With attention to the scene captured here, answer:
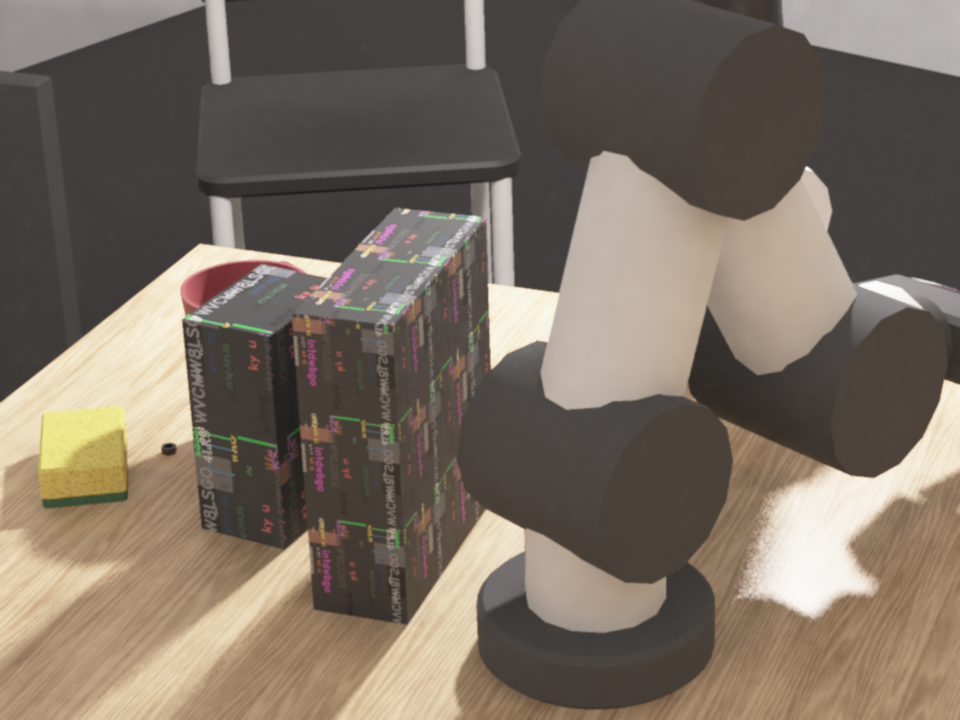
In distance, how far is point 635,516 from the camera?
4.109 ft

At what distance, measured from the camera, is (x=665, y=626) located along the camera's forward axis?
1310mm

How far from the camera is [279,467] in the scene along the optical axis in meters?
1.441

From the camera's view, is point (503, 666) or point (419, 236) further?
point (419, 236)

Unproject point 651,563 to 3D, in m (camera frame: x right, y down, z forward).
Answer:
(0.094, 0.112, 1.275)

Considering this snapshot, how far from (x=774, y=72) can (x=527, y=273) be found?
8.860 ft

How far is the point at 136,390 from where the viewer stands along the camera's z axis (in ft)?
5.502

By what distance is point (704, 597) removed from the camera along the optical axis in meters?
1.337

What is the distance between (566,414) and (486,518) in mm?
249

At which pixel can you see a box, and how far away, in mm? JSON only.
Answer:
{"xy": [391, 410], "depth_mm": 1321}

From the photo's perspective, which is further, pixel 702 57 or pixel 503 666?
pixel 503 666

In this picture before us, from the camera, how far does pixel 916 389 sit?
1360 millimetres

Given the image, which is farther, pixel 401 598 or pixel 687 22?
pixel 401 598

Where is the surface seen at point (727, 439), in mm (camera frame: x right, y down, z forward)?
(137, 44, 1287)

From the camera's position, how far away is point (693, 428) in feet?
4.143

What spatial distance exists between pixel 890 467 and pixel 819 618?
99 millimetres

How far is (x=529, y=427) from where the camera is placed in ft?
4.174

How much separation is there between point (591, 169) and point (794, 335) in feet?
0.517
